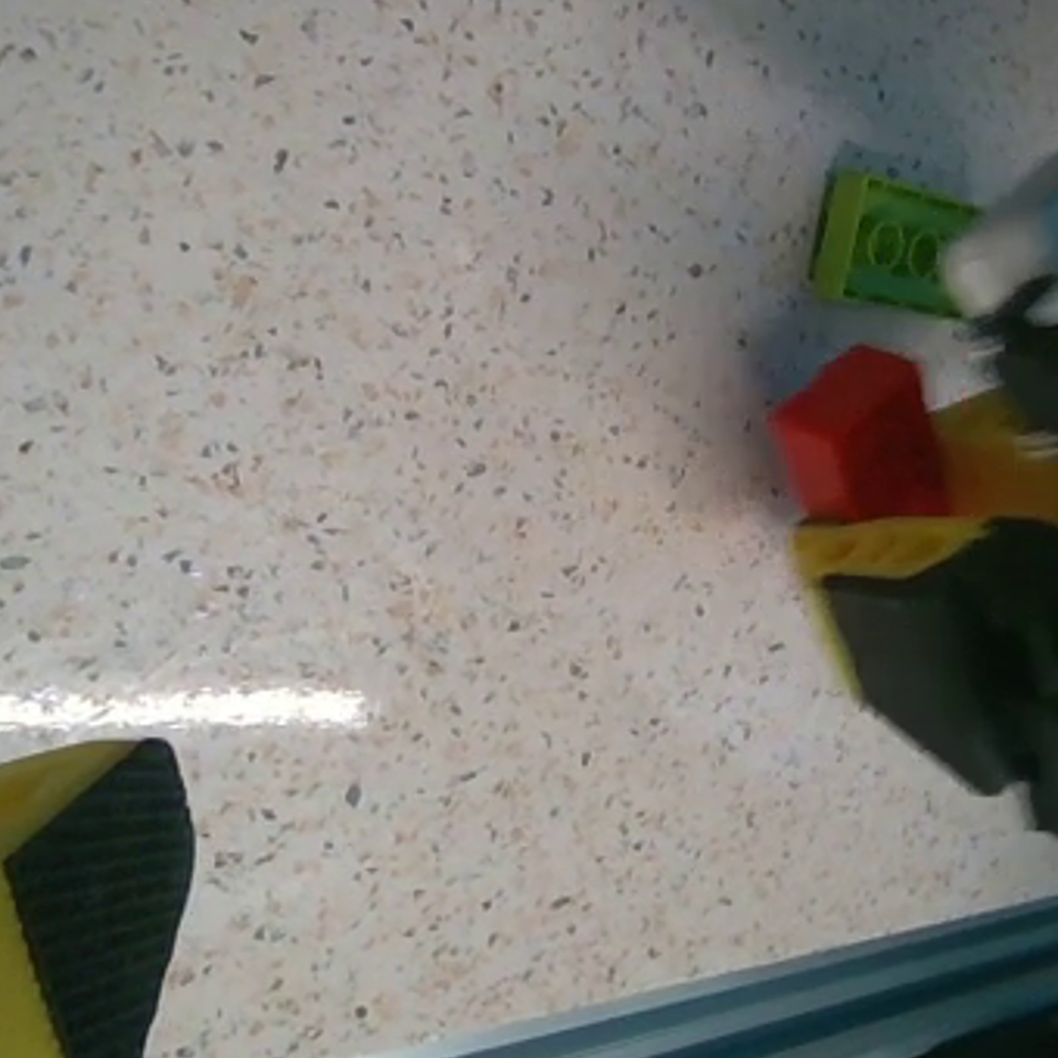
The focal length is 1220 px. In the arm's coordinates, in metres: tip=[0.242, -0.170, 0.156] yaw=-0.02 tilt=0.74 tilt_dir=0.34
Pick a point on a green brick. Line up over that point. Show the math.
Green brick: pixel (885, 231)
Where the gripper would land: (74, 412)
Gap right in the picture ≈ 0.194 m
Gap up in the picture ≈ 0.015 m
Picture right, in the arm's axes = (cos(yaw), sin(yaw)) = (cos(-0.02), sin(-0.02)) = (1.000, -0.020)
Picture up, in the arm's axes = (-sin(yaw), cos(yaw)) = (0.020, 1.000)
Move = gap right · picture right + gap up · picture up = 0.194 · (1.000, -0.020) + 0.015 · (0.020, 1.000) = (0.194, 0.011) m
New position = tip + move = (0.242, -0.170) + (0.194, 0.011) = (0.436, -0.159) m
Distance to move = √(0.194² + 0.011²) = 0.194 m
Lined up before moving (within 0.02 m)? 0.194 ≥ 0.02, so no
